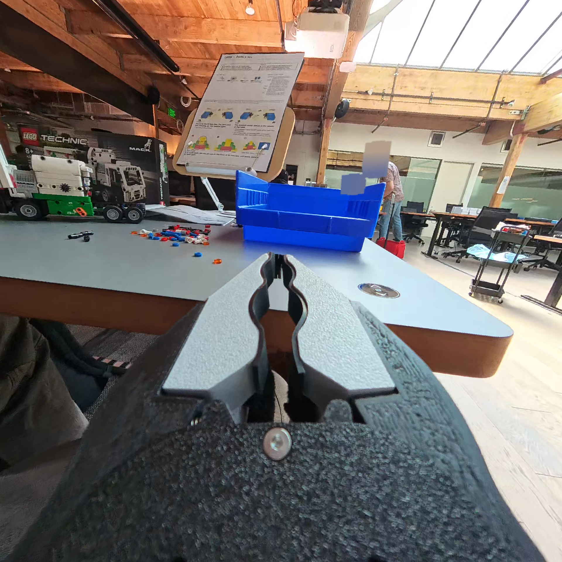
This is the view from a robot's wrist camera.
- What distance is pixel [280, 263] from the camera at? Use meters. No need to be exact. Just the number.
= 0.14
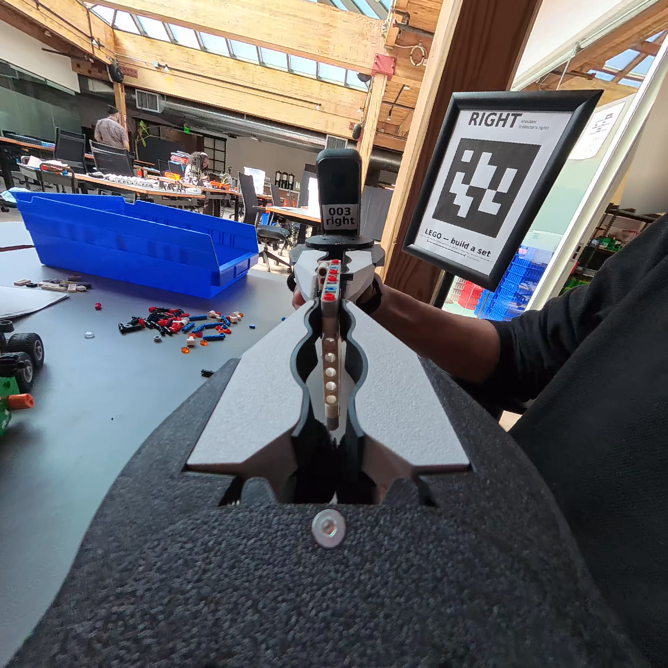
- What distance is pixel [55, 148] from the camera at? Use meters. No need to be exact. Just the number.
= 3.79
